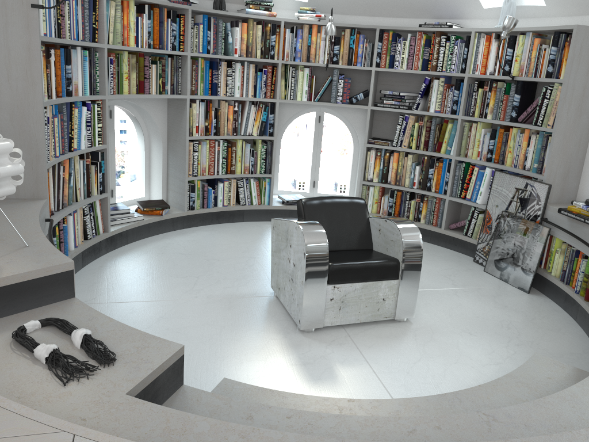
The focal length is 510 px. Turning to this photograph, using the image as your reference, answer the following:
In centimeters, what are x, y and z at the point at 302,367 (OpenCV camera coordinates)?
(5, 89, 281)

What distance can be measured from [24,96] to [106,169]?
44.9 inches

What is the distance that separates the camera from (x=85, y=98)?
12.1 ft

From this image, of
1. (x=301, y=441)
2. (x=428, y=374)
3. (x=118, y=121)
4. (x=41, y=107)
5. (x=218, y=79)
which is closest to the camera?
(x=301, y=441)

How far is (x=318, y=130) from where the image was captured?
5705 millimetres

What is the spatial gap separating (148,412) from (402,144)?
13.4ft

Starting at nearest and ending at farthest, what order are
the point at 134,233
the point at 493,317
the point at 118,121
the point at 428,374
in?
the point at 428,374, the point at 493,317, the point at 134,233, the point at 118,121

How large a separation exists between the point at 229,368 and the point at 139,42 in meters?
2.83

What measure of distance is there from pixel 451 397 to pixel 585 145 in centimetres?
273

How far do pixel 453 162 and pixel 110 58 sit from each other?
3153 mm

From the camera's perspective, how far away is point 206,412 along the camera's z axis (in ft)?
6.10

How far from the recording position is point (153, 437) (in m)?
1.48

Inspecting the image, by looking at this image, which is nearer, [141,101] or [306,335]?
[306,335]

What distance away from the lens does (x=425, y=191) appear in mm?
5068

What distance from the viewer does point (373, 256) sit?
3368mm

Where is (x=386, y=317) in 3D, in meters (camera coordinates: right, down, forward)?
(0.61, 0.73, 3.35)

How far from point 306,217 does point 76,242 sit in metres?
1.74

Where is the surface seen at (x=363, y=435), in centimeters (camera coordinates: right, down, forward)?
(24, 81, 180)

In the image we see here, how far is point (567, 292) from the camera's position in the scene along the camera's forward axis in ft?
12.4

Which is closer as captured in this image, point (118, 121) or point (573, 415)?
point (573, 415)

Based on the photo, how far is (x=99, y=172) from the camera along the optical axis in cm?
401

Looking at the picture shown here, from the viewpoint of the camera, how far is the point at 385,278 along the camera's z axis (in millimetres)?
3275
